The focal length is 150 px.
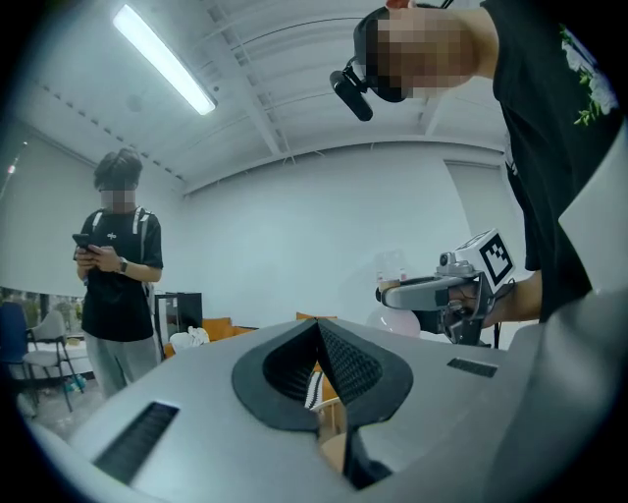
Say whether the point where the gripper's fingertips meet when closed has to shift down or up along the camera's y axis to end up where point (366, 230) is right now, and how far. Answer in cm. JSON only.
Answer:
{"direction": "up", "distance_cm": 27.7}

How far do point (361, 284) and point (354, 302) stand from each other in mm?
201

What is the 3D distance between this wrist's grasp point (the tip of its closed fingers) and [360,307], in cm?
153.0

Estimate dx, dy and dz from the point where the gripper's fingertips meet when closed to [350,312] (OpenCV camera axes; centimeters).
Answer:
(37.8, 60.8, 135.4)

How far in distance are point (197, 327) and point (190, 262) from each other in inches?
41.18

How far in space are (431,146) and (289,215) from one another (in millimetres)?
2338

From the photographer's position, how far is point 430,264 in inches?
54.29

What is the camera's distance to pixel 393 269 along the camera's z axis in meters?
1.192

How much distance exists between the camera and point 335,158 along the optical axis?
183.3 centimetres

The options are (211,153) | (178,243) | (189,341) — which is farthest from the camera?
(178,243)

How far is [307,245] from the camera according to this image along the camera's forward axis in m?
1.690

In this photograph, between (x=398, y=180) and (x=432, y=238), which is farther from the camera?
(x=398, y=180)

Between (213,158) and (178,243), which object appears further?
(178,243)

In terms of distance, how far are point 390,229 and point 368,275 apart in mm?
573

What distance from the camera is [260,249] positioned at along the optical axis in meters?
1.802

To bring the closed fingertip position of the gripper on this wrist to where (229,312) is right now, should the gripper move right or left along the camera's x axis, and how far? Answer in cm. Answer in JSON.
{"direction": "left", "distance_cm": 114.7}

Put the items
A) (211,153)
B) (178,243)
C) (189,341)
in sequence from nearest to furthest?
1. (189,341)
2. (211,153)
3. (178,243)

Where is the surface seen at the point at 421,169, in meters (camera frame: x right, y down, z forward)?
(1.426, -1.077, 1.564)

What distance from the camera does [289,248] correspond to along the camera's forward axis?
1.727 metres

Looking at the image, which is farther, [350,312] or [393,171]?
[393,171]

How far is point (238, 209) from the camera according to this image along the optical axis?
199.0cm

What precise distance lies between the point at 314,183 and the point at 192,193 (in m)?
2.496

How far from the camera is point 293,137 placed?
68.04 inches

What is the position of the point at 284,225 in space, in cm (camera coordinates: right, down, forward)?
(-37.4, -30.9, 179.3)

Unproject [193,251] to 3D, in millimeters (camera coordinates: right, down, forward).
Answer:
(-1993, 28, 2049)

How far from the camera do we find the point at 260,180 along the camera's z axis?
2.010m

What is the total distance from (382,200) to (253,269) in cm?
177.9
